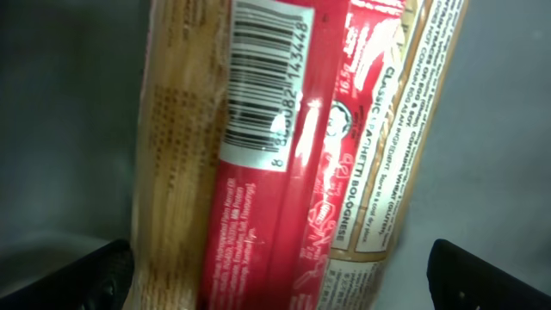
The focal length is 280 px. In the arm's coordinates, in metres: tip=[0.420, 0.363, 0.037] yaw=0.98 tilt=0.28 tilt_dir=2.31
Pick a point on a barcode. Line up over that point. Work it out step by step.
Barcode: pixel (270, 22)
Spot straight below the gripper: (273, 254)
Error right in the picture ≈ -0.004 m
Error up in the picture ≈ 0.066 m
Picture right, in the arm's axes = (cos(yaw), sin(yaw)) = (cos(0.98), sin(0.98)) = (0.557, 0.830)
Picture up, in the arm's axes = (-sin(yaw), cos(yaw)) = (-0.830, 0.557)
Move = error right * picture right + error up * picture up = -0.004 * (0.557, 0.830) + 0.066 * (-0.830, 0.557) = (-0.057, 0.033) m
Target = tip + move = (0.420, 0.363) + (-0.057, 0.033) = (0.363, 0.396) m
Length of the move = sqrt((-0.057)^2 + 0.033^2) = 0.066 m
Already lined up (within 0.02 m)? 0.066 >= 0.02, so no
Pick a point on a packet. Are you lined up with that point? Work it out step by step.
Packet: pixel (253, 189)
Spot straight below the gripper: (273, 254)
Error right in the picture ≈ -0.006 m
Error up in the picture ≈ 0.032 m
Picture right, in the arm's axes = (cos(yaw), sin(yaw)) = (cos(0.98), sin(0.98)) = (0.557, 0.830)
Picture up, in the arm's axes = (-sin(yaw), cos(yaw)) = (-0.830, 0.557)
Move = error right * picture right + error up * picture up = -0.006 * (0.557, 0.830) + 0.032 * (-0.830, 0.557) = (-0.030, 0.013) m
Target = tip + move = (0.420, 0.363) + (-0.030, 0.013) = (0.390, 0.376) m
Length of the move = sqrt((-0.030)^2 + 0.013^2) = 0.033 m
Lined up (within 0.02 m)? 0.033 >= 0.02, so no
